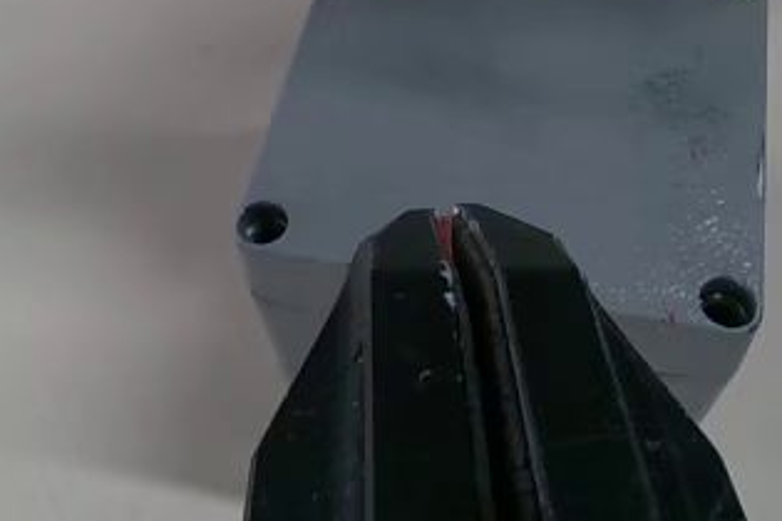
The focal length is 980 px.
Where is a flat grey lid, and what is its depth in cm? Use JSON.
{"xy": [537, 102], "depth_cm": 15.3}
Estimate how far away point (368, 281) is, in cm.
7.8
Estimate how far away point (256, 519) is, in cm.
6.1
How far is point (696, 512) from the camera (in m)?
0.061
